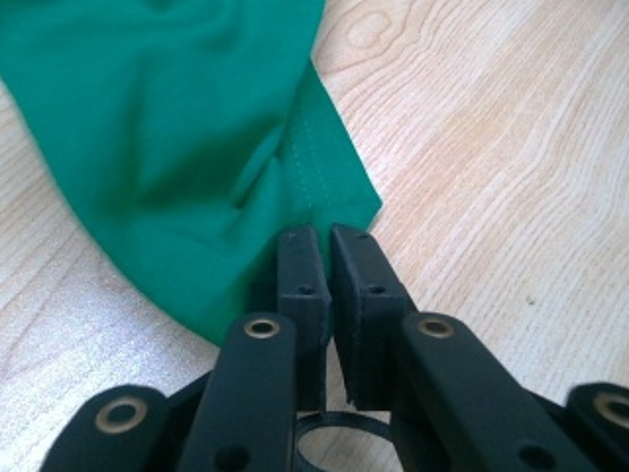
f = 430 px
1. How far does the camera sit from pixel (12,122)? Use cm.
Around 10.9 cm
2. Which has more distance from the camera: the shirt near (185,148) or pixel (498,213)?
Pixel (498,213)
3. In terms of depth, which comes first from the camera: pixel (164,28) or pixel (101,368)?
Pixel (101,368)
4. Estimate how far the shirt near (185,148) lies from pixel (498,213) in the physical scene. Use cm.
Around 10.3 cm
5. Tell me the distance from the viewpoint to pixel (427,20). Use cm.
Around 17.4 cm
